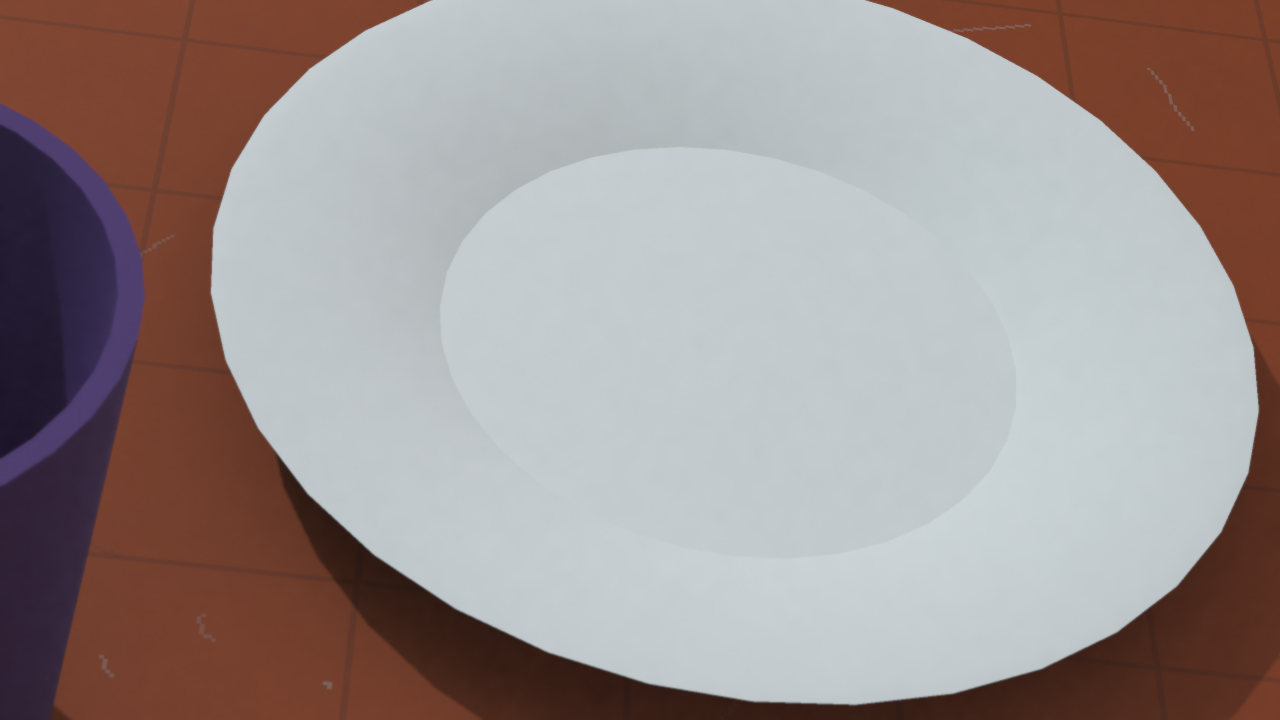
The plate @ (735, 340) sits 18.0 in from the camera.
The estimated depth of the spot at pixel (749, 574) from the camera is 16.5 in.
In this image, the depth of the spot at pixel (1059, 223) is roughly 18.8 in.
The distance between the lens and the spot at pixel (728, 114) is 19.4 in.
